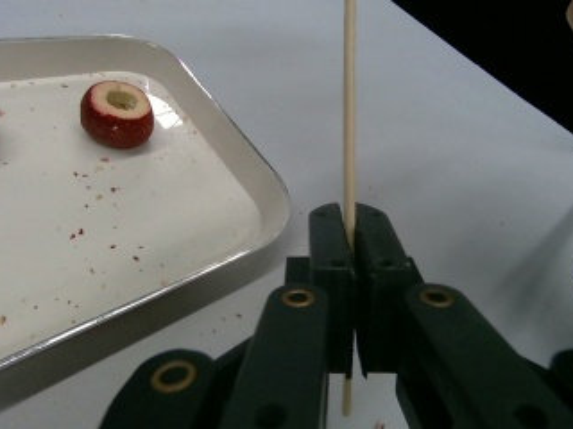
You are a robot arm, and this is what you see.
### Next: the tray at 271,192 or the spot at 240,320, which is closer to the camera?
the spot at 240,320

### Next: the spot at 34,313 or the spot at 428,176, which is closer to the camera?
the spot at 34,313

### Next: the spot at 305,233 or the spot at 94,18, which is closer to the camera?
the spot at 305,233

### Next: the spot at 337,269 or the spot at 210,342, which is closer to the camera?
the spot at 337,269

### Measure the straight-line distance from the spot at 210,342 to the tray at 271,192. [millimetres]
approx. 71 mm

